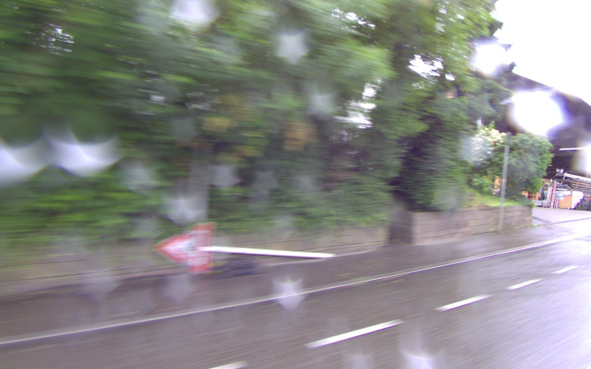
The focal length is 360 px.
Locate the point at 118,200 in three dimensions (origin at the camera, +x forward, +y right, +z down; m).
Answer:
(5.31, -2.61, 0.23)

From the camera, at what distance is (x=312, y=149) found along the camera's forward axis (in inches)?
281

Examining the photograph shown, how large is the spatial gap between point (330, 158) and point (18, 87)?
5218 millimetres

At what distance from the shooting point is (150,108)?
5010 mm

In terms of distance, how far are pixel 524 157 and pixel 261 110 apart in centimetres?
1136

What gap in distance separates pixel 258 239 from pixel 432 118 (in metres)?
5.32

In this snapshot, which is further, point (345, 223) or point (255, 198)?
point (345, 223)

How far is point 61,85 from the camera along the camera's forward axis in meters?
4.48

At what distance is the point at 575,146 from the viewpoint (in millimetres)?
37110

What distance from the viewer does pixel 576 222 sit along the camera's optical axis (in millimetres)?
15234

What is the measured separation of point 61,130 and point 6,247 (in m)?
1.64

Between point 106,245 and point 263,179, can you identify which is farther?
point 263,179

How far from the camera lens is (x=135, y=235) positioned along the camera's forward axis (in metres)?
5.58

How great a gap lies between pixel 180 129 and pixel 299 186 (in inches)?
100

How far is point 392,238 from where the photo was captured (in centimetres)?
946

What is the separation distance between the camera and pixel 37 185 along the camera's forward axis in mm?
4865

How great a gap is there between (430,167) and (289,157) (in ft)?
14.9

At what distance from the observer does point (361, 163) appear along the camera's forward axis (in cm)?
788

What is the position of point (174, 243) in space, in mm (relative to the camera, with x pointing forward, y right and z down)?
(5812, -1959, 917)

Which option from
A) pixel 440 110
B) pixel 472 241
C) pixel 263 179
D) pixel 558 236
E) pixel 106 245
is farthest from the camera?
pixel 558 236

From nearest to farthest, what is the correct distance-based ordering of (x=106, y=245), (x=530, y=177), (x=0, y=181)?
(x=0, y=181) → (x=106, y=245) → (x=530, y=177)

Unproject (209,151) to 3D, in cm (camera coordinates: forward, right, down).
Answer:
(607, -146, -53)

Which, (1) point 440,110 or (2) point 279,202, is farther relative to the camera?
(1) point 440,110
